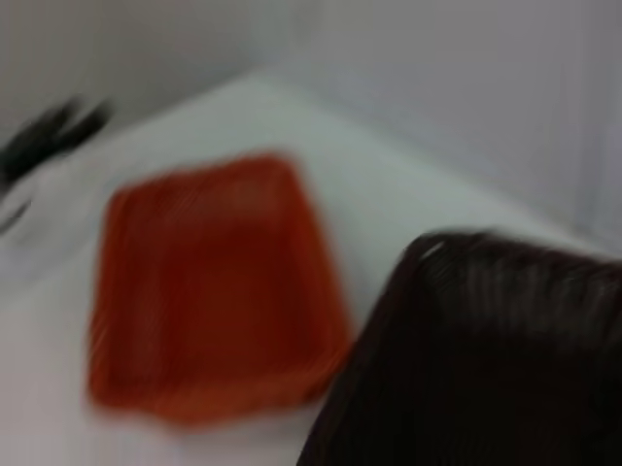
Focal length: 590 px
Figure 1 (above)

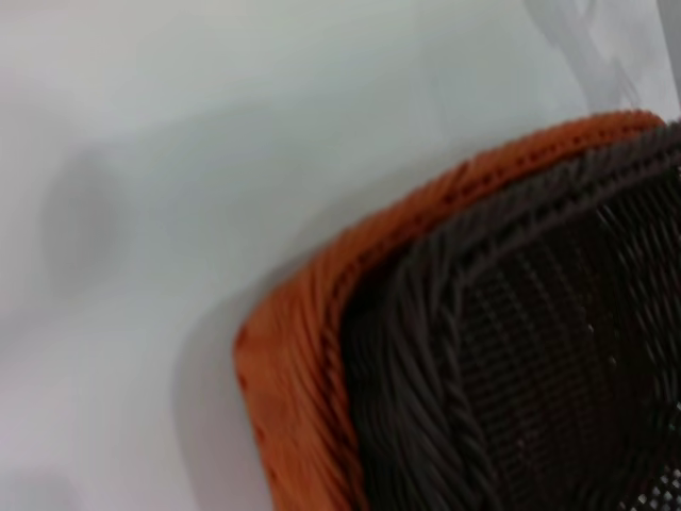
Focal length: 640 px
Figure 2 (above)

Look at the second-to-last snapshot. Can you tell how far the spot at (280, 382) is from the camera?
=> Roughly 42.3 centimeters
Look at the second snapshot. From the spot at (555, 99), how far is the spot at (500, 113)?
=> Roughly 7.3 centimeters
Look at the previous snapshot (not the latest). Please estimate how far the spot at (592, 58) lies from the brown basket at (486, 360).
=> Roughly 28.3 centimeters
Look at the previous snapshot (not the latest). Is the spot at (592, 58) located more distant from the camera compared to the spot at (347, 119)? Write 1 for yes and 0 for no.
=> 0
